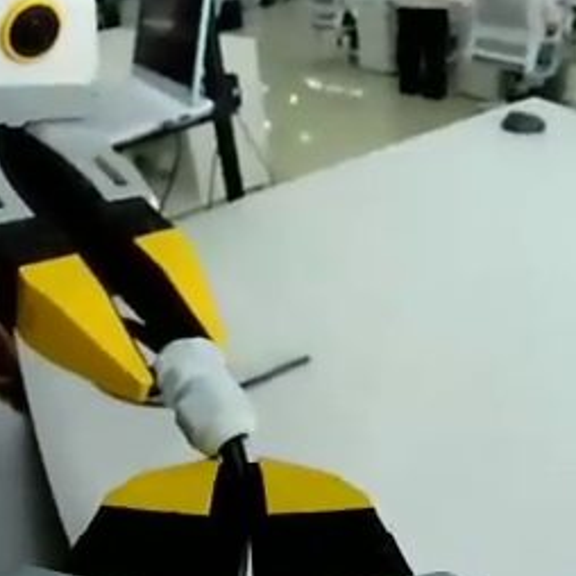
<question>How wide is the gland from the gripper's point of view? Reply in plain English.</question>
<answer>It measures about 1.8 cm.</answer>
